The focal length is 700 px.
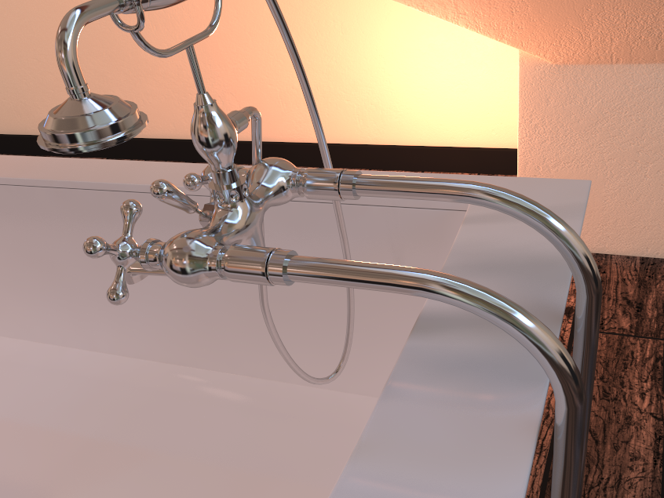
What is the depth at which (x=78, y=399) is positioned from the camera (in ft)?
4.16

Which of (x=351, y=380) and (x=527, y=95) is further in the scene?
(x=527, y=95)

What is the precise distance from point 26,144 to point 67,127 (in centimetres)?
323

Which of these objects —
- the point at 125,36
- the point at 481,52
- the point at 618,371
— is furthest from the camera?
the point at 125,36

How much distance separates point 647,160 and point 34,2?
2.45 metres

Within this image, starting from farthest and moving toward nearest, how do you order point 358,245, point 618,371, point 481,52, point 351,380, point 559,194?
point 481,52, point 618,371, point 351,380, point 358,245, point 559,194

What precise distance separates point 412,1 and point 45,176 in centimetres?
92

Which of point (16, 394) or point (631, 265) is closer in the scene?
point (16, 394)

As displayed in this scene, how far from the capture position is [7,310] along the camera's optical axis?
1448 mm

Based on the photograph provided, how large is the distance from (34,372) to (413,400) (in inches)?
39.0

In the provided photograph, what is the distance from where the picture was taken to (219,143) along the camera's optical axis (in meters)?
0.59

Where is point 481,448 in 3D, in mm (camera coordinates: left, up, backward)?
(-121, -162, -557)

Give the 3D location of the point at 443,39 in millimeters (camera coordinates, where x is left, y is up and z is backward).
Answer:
(-378, 707, -2366)

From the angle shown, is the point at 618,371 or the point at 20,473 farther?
the point at 618,371

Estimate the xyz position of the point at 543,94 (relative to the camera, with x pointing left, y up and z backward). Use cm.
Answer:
(-54, 40, -179)

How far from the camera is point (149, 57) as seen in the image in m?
2.85

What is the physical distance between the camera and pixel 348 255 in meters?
0.91

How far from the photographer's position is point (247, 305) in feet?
3.92

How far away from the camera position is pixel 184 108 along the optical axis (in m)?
2.93

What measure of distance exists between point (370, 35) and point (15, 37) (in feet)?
5.29

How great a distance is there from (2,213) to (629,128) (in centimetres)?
146

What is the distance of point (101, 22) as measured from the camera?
2838 millimetres

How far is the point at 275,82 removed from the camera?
2.70 meters
